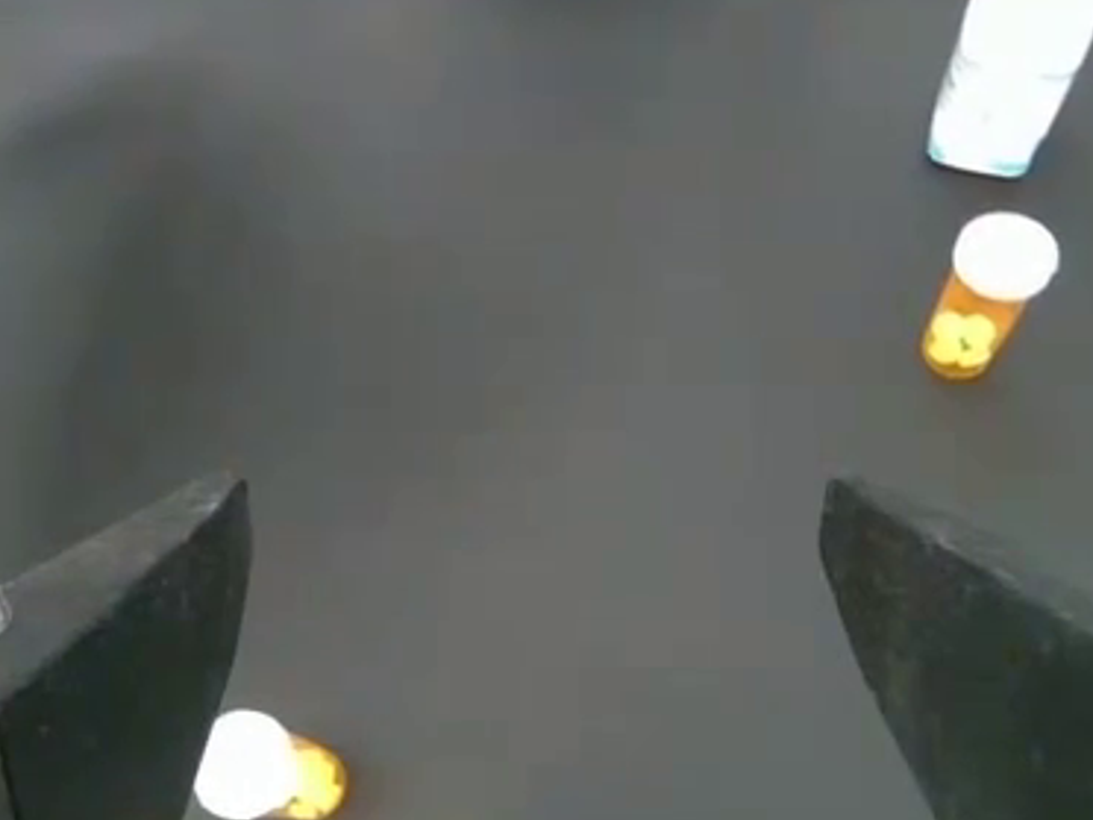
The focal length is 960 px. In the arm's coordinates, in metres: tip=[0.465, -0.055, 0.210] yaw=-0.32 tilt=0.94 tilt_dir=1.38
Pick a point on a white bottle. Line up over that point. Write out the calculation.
White bottle: pixel (1026, 42)
Spot straight below the gripper: (603, 805)
Offset right in the picture ≈ 0.160 m
Offset up in the picture ≈ 0.211 m
Picture right, in the arm's axes = (cos(yaw), sin(yaw)) = (cos(-0.32), sin(-0.32)) = (0.949, -0.315)
Picture up, in the arm's axes = (-sin(yaw), cos(yaw)) = (0.315, 0.949)
Move = offset right × picture right + offset up × picture up = 0.160 × (0.949, -0.315) + 0.211 × (0.315, 0.949) = (0.218, 0.150) m
Target = tip + move = (0.465, -0.055) + (0.218, 0.150) = (0.683, 0.095) m
Distance to move = √(0.218² + 0.150²) = 0.265 m
Lined up to begin with (within 0.02 m)? 0.265 ≥ 0.02, so no
